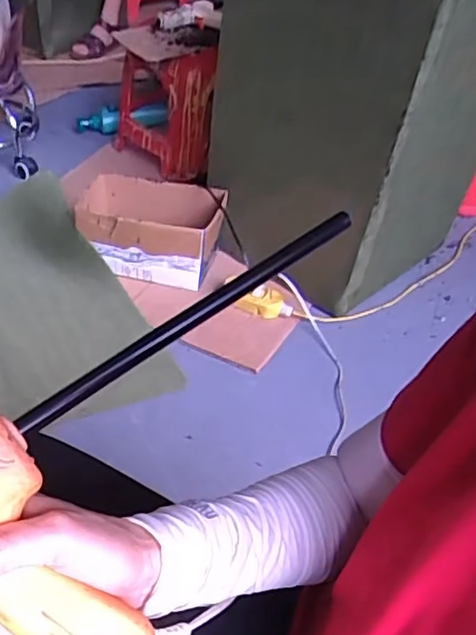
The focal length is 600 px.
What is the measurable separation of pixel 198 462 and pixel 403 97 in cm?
65.8

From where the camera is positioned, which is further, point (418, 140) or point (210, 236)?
point (210, 236)

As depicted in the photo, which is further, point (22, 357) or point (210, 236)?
point (210, 236)

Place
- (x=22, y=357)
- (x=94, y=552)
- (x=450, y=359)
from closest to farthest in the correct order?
(x=94, y=552) < (x=450, y=359) < (x=22, y=357)

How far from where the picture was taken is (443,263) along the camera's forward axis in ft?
4.911

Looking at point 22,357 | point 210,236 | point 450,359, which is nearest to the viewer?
point 450,359

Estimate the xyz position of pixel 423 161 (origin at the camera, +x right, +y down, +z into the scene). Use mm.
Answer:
(299, -239, 1228)

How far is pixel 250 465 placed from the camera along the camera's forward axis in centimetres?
101.8

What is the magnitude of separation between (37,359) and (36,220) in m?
0.357

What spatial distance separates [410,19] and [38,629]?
1041 millimetres

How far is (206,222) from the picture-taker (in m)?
1.408

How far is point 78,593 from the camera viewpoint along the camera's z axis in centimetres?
25.5

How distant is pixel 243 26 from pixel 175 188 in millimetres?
306

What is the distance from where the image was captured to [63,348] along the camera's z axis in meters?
1.186

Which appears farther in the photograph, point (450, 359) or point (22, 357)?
point (22, 357)

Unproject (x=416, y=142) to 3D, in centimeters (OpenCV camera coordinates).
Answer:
(26.9, -25.4, 115.9)

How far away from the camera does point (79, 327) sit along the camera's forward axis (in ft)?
4.015

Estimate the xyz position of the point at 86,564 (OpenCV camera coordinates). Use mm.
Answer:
(-69, 113, 254)

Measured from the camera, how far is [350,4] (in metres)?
1.127

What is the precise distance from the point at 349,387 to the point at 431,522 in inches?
35.56

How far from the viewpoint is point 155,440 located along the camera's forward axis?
1.017 meters

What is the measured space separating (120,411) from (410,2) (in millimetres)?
718

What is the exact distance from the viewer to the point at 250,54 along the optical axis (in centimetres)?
124.4
